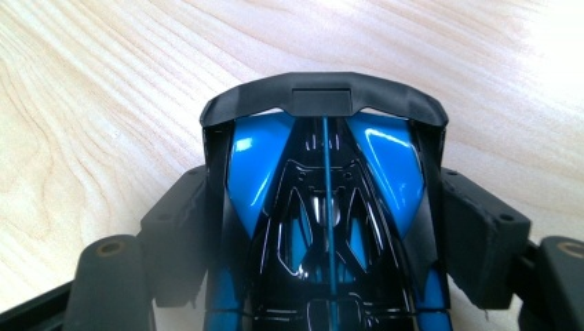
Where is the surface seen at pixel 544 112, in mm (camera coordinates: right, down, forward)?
(99, -21, 115)

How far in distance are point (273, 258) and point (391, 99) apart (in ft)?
0.164

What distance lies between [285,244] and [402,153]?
0.037 meters

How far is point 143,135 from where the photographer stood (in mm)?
129

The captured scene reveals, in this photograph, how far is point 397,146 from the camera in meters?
0.076

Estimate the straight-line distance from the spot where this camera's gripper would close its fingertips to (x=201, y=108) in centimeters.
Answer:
6.2

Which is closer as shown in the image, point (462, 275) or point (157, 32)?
point (462, 275)

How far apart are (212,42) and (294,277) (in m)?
0.119

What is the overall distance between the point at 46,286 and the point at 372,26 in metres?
0.171

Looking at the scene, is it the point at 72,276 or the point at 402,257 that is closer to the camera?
the point at 402,257

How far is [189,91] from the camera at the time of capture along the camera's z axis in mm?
135

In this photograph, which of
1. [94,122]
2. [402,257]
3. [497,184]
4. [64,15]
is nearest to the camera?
[402,257]

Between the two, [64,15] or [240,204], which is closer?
[240,204]

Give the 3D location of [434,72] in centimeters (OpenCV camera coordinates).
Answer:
(6.1, -4.0, 12.6)

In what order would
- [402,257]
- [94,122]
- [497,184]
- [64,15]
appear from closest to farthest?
1. [402,257]
2. [497,184]
3. [94,122]
4. [64,15]

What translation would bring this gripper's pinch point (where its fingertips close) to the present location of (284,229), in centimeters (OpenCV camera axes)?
(-1.1, 0.8, -3.7)

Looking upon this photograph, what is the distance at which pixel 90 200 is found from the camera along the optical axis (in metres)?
0.121

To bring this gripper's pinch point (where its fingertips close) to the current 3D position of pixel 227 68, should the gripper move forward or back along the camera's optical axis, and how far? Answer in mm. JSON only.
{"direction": "forward", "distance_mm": 25}

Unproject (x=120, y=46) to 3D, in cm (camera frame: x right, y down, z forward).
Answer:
(-8.5, -6.0, 14.9)

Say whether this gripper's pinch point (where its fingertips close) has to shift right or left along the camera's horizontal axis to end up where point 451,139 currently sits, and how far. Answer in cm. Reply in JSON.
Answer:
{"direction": "right", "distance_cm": 5.3}

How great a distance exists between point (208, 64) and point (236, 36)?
0.064 feet

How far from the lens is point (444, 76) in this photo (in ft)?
0.410

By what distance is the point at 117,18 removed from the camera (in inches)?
6.14

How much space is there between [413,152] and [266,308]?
0.054 meters

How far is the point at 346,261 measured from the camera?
0.073 metres

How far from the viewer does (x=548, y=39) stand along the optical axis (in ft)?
0.414

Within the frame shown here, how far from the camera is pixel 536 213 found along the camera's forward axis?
10.3 centimetres
